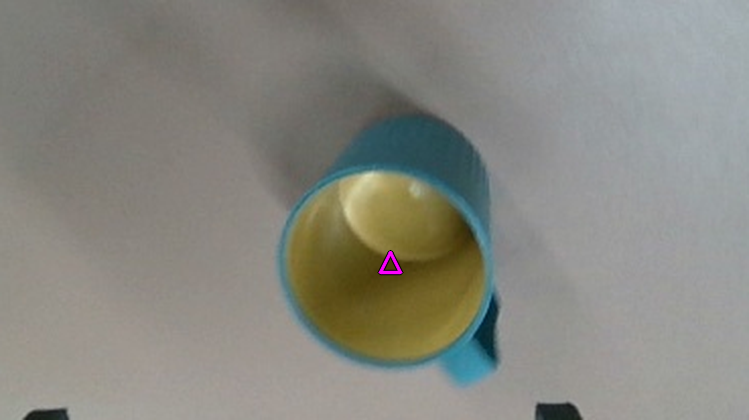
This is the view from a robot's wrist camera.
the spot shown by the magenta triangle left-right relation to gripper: Right.
